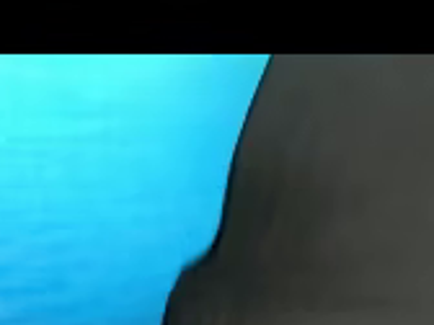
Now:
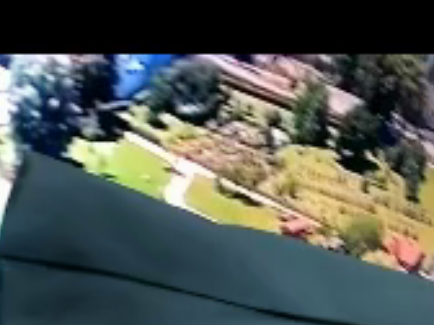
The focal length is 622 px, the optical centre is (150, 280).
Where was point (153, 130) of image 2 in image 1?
out of view
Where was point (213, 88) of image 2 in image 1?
out of view
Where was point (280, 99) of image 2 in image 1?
out of view
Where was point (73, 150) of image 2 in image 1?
out of view
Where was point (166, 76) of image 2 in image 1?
out of view
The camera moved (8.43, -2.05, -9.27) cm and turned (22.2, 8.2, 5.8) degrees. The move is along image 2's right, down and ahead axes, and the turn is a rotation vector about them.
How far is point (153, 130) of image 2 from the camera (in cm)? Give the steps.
Match in image 1: out of view, so can't triangulate
Depth ~ 31.9 cm
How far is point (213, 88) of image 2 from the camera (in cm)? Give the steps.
Match in image 1: out of view, so can't triangulate
Depth ~ 33.0 cm
